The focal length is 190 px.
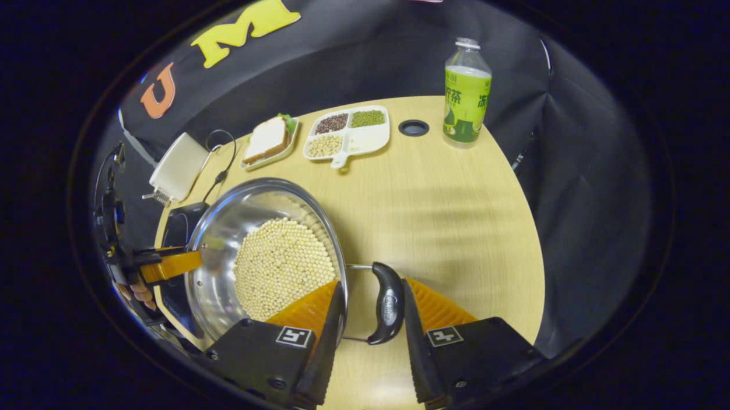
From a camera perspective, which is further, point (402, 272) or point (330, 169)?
point (330, 169)

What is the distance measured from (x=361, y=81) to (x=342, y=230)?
0.495 m

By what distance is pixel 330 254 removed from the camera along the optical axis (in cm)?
21.9

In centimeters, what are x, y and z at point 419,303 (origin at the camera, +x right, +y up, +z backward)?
(3.5, -7.2, -10.2)

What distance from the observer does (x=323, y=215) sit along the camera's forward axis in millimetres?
175

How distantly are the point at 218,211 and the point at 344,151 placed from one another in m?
0.236

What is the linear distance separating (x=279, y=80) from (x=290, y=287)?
60.1cm

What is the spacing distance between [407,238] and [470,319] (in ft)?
0.509

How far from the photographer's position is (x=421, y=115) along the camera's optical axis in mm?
340

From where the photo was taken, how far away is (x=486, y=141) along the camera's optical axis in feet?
0.897

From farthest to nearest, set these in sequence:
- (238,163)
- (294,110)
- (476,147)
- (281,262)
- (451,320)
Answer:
1. (294,110)
2. (238,163)
3. (476,147)
4. (281,262)
5. (451,320)

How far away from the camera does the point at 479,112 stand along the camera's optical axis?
0.652ft

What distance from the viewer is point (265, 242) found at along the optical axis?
253 mm

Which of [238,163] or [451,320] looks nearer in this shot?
[451,320]

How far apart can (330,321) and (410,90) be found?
2.106ft

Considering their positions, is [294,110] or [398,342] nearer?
[398,342]

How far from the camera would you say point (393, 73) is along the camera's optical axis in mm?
420

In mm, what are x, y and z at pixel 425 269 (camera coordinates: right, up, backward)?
(72, -86, -203)

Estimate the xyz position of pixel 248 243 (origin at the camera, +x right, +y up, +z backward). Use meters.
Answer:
(-0.188, -0.069, -0.258)

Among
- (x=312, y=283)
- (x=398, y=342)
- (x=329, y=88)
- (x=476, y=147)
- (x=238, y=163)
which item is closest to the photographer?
(x=398, y=342)

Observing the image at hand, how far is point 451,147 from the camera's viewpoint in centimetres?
28.3

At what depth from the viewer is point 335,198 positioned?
0.282 meters

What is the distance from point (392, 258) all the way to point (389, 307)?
0.105 meters
